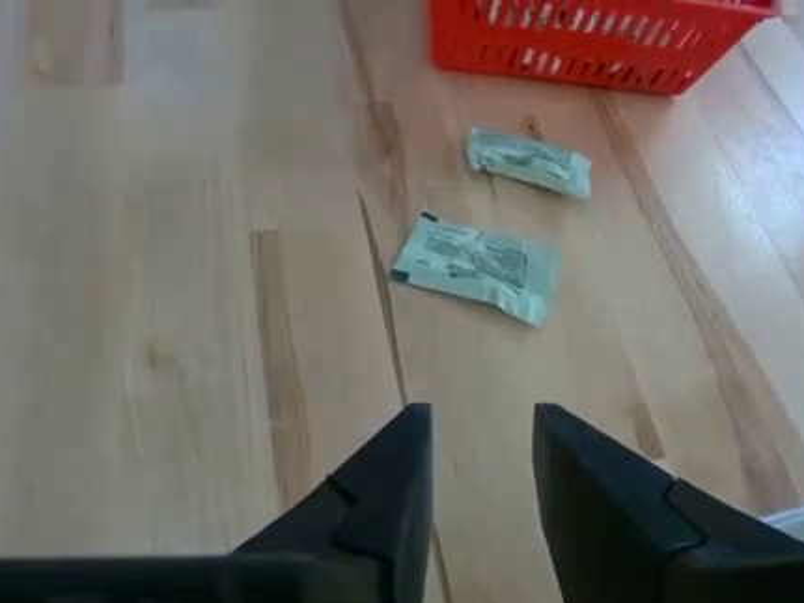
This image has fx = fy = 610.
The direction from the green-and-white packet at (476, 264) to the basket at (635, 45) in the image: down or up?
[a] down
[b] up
b
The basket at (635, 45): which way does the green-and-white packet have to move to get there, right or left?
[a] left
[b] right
b
